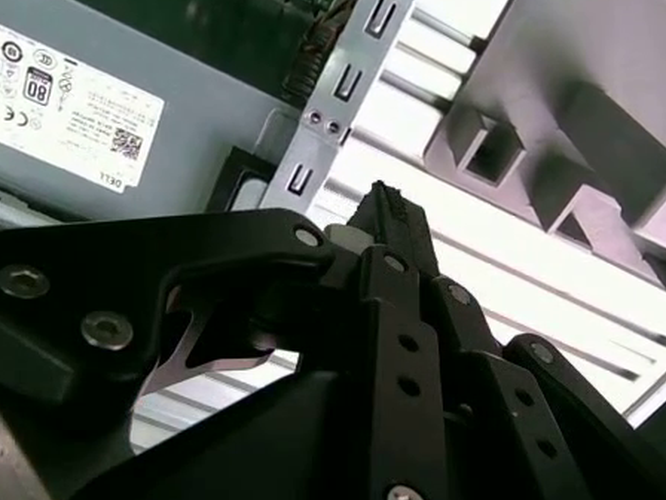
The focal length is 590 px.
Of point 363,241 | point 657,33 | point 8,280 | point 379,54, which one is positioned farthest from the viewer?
point 657,33

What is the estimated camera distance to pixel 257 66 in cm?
22.3

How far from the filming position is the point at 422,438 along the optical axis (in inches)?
2.92

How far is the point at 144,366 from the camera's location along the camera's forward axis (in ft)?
0.24

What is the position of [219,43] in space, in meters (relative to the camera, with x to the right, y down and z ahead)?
(-0.043, -0.078, 0.224)

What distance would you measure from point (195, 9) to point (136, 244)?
18.4 centimetres

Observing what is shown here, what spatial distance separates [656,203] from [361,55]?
0.14 metres

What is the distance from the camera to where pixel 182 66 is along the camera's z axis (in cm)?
20.1

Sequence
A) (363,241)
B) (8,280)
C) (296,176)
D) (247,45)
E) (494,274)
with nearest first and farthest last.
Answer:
(8,280) → (363,241) → (296,176) → (247,45) → (494,274)

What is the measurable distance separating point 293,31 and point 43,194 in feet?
0.47

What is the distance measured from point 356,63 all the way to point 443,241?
24.4cm

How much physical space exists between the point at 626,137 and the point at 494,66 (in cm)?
9.4

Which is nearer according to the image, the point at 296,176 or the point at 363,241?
the point at 363,241

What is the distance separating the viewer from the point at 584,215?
1.265 feet

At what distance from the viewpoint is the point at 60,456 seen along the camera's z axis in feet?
0.23

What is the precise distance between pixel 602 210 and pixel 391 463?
1.189 ft

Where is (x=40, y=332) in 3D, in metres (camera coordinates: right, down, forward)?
(-0.035, 0.010, 0.071)

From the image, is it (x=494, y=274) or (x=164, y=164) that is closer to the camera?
(x=164, y=164)

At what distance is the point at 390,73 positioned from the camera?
0.35 metres

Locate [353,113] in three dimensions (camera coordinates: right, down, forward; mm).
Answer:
(7, -44, 191)

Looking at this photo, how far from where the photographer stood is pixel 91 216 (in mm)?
233

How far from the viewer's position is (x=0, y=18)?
0.645 feet

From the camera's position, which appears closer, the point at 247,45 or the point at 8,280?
the point at 8,280
